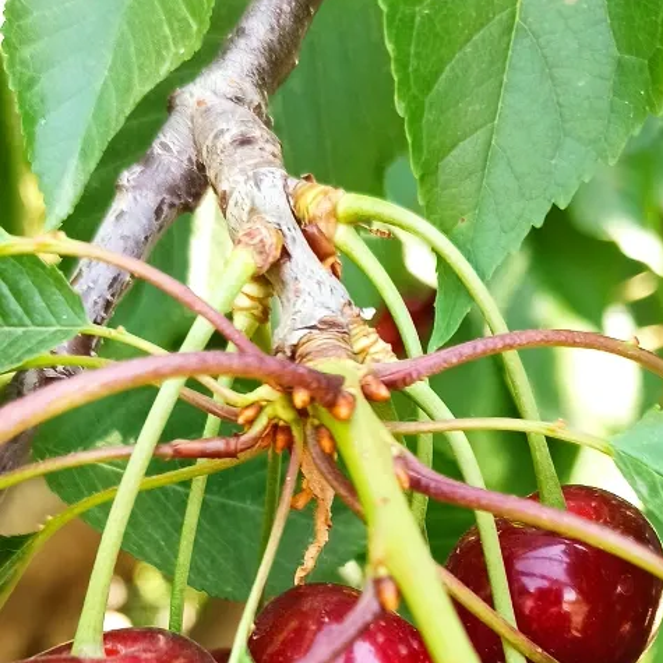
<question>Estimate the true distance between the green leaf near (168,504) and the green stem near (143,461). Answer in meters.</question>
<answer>0.066 meters.</answer>
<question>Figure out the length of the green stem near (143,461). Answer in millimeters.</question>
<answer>40 millimeters.</answer>
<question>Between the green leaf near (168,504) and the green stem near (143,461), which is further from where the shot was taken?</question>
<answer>The green leaf.</answer>
